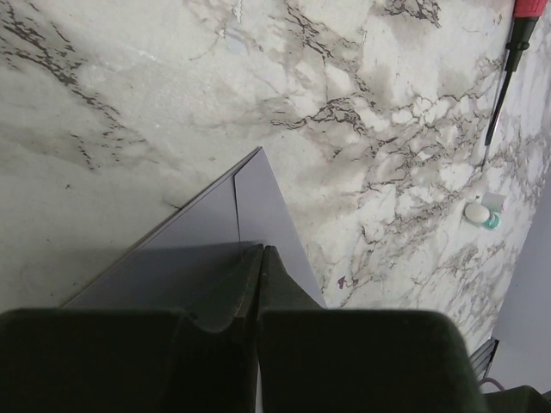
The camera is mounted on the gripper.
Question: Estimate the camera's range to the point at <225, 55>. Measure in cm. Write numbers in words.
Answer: Twelve centimetres

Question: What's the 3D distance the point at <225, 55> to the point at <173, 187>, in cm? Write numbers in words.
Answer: Five centimetres

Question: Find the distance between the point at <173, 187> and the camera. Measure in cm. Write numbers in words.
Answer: Twelve centimetres

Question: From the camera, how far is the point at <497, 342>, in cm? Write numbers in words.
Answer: Sixty-nine centimetres

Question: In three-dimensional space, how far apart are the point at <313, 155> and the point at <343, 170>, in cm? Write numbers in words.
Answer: Three centimetres

